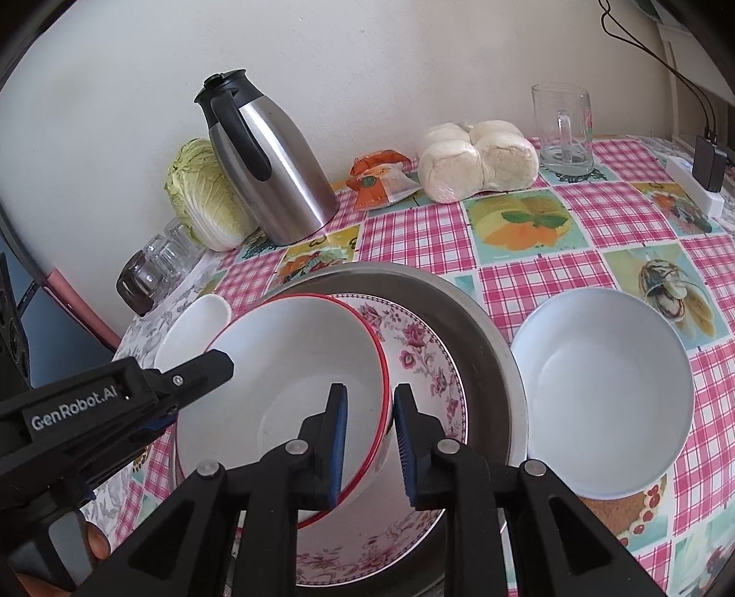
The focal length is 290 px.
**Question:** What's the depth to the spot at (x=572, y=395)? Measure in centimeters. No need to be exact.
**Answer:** about 13 centimeters

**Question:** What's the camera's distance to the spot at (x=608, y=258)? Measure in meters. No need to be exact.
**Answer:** about 0.19 meters

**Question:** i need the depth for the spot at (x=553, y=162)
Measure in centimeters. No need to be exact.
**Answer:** about 30 centimeters

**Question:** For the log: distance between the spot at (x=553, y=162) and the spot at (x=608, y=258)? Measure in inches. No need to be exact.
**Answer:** about 7 inches

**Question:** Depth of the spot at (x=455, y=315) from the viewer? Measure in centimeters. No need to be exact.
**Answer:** about 15 centimeters

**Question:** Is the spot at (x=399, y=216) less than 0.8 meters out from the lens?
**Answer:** yes

